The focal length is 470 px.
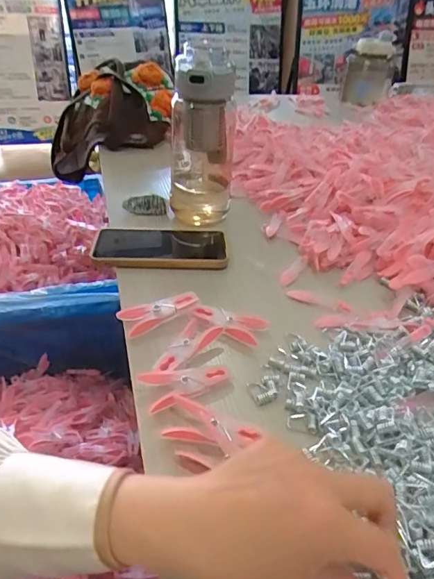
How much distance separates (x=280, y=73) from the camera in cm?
249.6

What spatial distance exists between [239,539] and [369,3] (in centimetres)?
262.0

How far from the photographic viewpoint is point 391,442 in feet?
1.114

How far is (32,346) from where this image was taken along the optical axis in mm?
1008

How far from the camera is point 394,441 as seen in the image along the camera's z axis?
1.115 feet

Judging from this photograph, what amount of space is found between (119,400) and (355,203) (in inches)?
26.70

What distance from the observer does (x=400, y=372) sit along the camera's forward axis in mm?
393

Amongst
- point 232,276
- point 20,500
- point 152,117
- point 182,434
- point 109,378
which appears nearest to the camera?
point 20,500

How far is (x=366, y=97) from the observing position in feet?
3.773

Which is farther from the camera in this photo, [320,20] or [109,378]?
[320,20]

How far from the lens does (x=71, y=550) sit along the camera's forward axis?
0.795ft

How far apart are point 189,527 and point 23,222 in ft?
3.574

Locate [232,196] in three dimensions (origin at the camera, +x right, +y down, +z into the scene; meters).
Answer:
(0.023, -0.134, 0.678)

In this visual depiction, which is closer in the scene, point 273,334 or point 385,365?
point 385,365

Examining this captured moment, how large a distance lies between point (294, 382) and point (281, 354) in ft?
0.113

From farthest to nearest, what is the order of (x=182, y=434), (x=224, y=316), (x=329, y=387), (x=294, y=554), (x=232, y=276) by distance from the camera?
1. (x=232, y=276)
2. (x=224, y=316)
3. (x=329, y=387)
4. (x=182, y=434)
5. (x=294, y=554)

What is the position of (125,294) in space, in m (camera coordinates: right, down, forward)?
(-0.107, 0.006, 0.542)

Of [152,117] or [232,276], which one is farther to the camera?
[152,117]

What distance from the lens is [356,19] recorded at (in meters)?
2.297

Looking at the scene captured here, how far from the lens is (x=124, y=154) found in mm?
839

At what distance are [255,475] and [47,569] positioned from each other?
5.05 inches

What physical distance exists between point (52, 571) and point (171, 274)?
33.3 centimetres

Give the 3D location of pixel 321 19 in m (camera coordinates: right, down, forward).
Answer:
(0.507, -1.310, 2.286)
